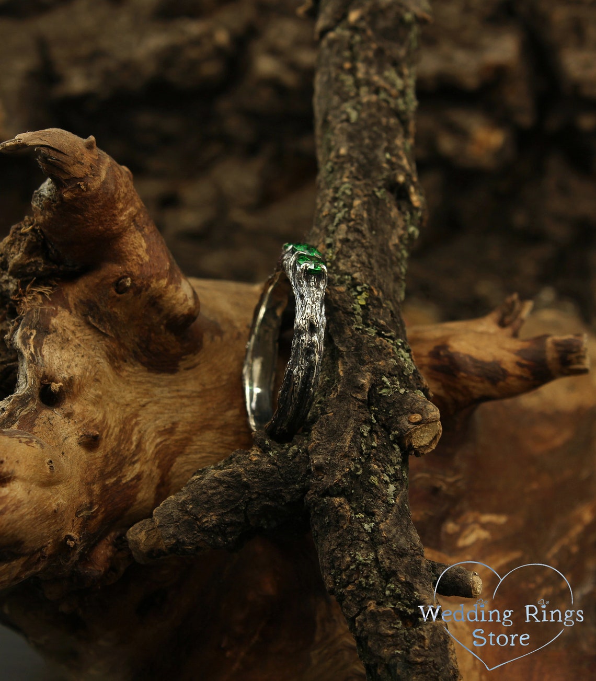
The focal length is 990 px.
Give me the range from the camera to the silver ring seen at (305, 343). The silver ring seen at (305, 343) sits 9.8 cm from the camera.
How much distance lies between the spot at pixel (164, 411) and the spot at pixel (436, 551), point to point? The straight-line distance between the spot at pixel (164, 411) and the spot at pixel (436, 551) is 3.6 cm.
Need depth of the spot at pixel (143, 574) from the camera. From the viewpoint of this photo, the spot at pixel (143, 574) is 10.8 cm away.
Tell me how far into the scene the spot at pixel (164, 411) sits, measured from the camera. The estimated depth of the spot at pixel (164, 411) from the camera is 10.9 cm.
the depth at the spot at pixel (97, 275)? From the viewpoint of this photo, the spot at pixel (97, 275) is 10.4 cm away.
